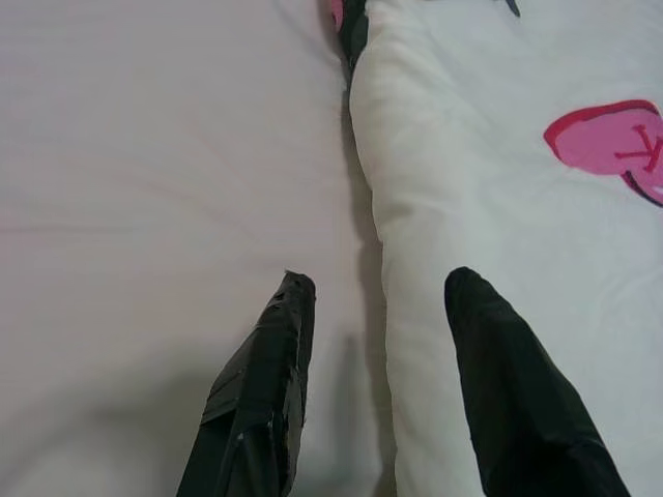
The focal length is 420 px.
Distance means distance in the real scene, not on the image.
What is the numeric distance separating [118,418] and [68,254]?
90 mm

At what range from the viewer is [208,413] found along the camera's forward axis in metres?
0.067

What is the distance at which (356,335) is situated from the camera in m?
0.225

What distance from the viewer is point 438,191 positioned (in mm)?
202

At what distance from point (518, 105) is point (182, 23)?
0.823ft

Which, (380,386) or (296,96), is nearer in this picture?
(380,386)

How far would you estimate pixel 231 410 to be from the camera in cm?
6.4

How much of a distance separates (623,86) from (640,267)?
0.144 meters

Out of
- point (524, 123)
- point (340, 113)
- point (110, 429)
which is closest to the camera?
point (110, 429)

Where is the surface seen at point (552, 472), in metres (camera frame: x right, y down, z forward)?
(0.031, 0.033, 0.061)

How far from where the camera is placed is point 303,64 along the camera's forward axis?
31.8cm

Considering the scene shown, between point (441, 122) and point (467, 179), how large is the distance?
3.8cm

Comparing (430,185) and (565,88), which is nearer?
(430,185)

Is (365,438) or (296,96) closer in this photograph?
(365,438)

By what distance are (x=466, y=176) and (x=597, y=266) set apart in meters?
0.070

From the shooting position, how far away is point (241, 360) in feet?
0.241

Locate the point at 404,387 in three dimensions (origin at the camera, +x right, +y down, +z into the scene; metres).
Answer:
(0.030, 0.063, 0.191)

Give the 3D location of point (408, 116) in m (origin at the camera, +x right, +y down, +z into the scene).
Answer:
(0.038, -0.069, 0.226)

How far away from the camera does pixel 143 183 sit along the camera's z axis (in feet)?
0.816

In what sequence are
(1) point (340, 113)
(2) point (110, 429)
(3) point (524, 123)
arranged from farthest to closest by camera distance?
(1) point (340, 113) > (3) point (524, 123) > (2) point (110, 429)

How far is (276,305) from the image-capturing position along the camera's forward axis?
8.9 cm

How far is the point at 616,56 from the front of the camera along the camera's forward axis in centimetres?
27.8

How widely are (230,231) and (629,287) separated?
0.656ft
